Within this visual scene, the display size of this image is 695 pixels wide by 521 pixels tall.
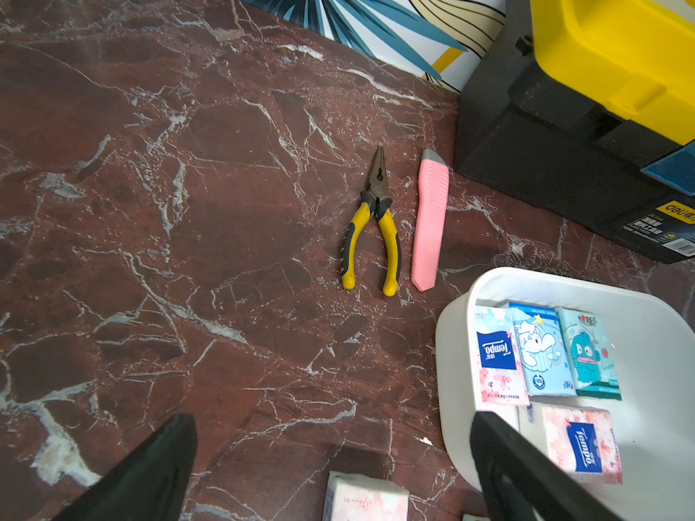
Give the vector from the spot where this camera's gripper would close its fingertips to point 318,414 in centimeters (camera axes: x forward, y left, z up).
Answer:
(12.6, 1.8, -6.0)

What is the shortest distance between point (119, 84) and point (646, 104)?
450mm

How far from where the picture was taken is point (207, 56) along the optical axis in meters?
0.31

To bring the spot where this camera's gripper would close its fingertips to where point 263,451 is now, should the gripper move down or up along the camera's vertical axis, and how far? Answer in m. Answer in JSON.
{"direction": "down", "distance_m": 0.076}

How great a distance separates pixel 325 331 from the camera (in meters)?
0.24

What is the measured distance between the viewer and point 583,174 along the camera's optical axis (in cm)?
31.6

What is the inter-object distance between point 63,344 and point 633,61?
442 mm

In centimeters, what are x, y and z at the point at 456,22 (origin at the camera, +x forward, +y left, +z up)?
(37.4, -13.7, 28.2)

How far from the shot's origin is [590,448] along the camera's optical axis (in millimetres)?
246

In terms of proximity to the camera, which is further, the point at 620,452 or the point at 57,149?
the point at 620,452

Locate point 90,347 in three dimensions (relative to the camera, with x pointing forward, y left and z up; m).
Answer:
(0.191, 0.177, -0.056)

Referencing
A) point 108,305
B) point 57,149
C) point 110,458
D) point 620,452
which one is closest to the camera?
point 110,458

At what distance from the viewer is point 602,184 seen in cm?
32.1

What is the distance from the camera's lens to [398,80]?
38.9 cm

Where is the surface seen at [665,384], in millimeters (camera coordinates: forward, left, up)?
(284, -292, -107)

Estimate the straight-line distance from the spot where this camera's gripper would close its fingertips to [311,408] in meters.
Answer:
0.14

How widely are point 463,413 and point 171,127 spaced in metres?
0.33

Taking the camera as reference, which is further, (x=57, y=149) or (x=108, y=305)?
(x=57, y=149)

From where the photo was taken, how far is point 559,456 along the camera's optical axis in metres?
0.24

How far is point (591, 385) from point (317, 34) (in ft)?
1.53

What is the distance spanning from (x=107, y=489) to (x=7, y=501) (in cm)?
18.8

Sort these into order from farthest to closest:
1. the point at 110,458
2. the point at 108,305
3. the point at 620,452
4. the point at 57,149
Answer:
the point at 620,452
the point at 57,149
the point at 108,305
the point at 110,458

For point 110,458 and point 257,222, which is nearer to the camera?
point 110,458

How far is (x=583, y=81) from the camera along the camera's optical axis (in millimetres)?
229

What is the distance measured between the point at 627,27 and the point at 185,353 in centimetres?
37.7

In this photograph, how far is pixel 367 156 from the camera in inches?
12.85

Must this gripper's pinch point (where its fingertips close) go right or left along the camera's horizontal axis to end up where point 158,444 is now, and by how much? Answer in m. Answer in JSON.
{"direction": "left", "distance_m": 0.045}
